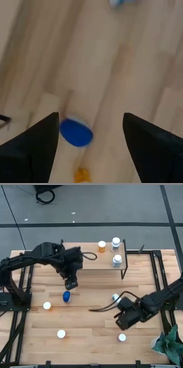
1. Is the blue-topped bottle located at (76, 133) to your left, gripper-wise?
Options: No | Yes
Yes
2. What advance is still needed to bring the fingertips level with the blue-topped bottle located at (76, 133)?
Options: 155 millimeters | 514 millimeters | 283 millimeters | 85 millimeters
155 millimeters
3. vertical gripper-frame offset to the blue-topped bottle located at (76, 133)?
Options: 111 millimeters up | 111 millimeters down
111 millimeters down
